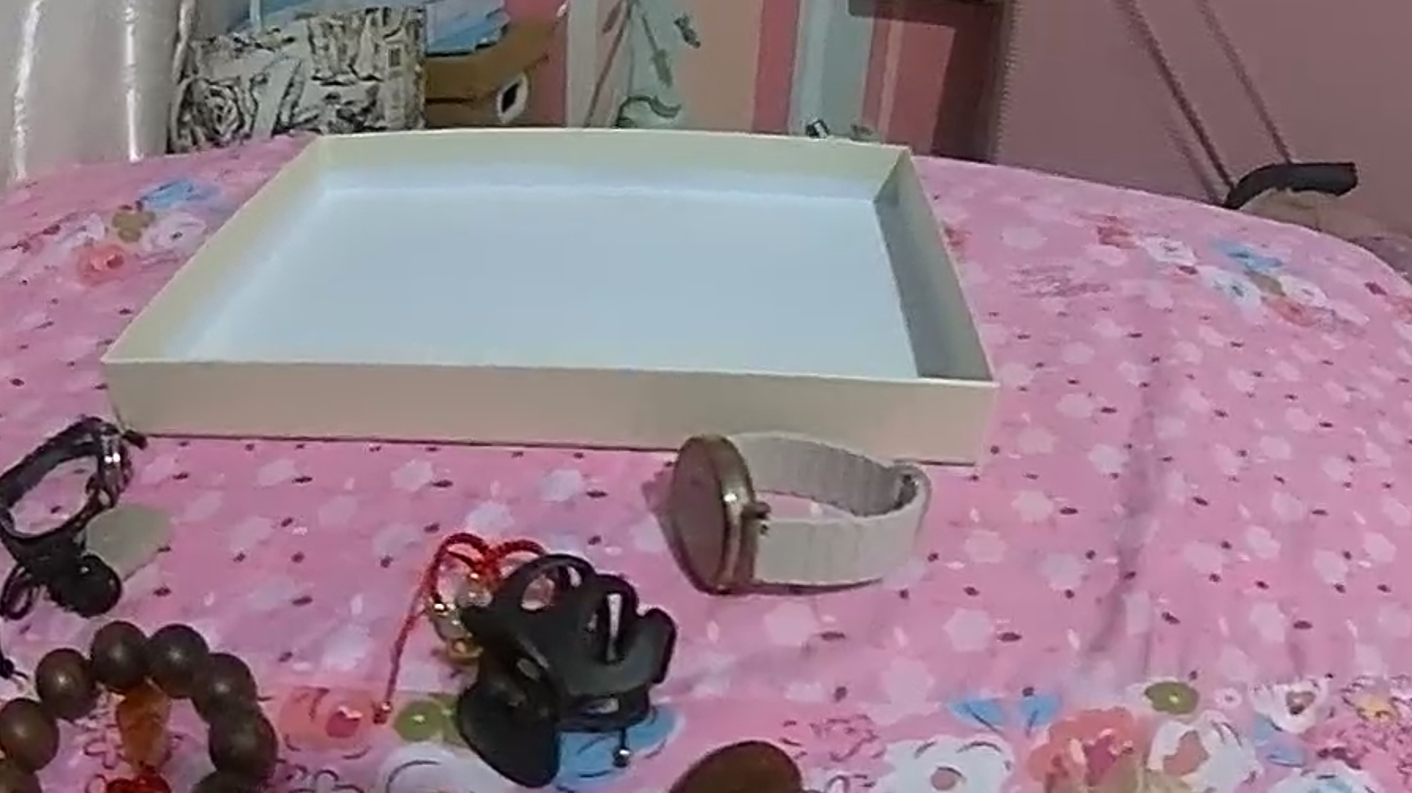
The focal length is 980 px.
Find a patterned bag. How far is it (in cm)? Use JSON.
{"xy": [324, 67], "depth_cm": 70.2}
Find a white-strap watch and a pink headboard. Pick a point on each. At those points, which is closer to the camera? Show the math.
White-strap watch: pixel (718, 522), depth ~ 26.9 cm
Pink headboard: pixel (1218, 16), depth ~ 98.6 cm
Compare the depths: 26.9 < 98.6
Closer to the camera: white-strap watch
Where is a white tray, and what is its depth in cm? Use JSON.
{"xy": [526, 287], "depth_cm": 40.4}
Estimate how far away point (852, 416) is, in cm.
32.5
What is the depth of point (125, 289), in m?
0.38
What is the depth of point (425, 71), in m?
0.83
